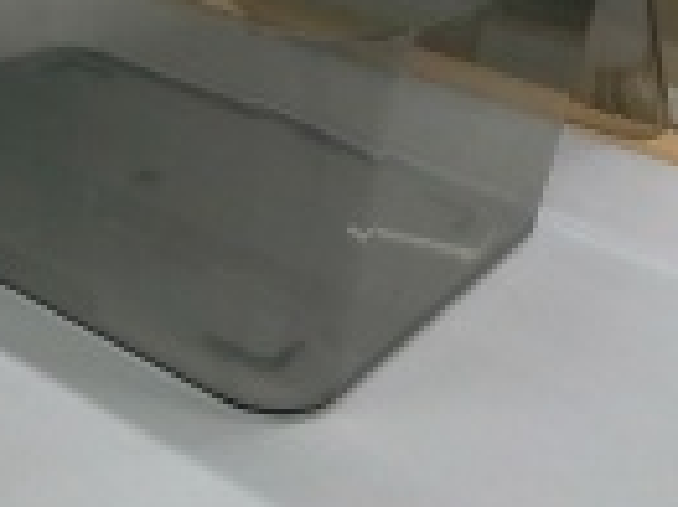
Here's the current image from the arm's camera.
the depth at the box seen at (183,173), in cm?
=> ~25.8cm
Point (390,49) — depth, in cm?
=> ~23.6cm
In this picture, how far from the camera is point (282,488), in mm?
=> ~257mm
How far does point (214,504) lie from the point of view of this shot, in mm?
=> ~249mm
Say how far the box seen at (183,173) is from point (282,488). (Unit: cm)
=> ~7.6cm
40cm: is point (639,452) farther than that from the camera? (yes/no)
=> No
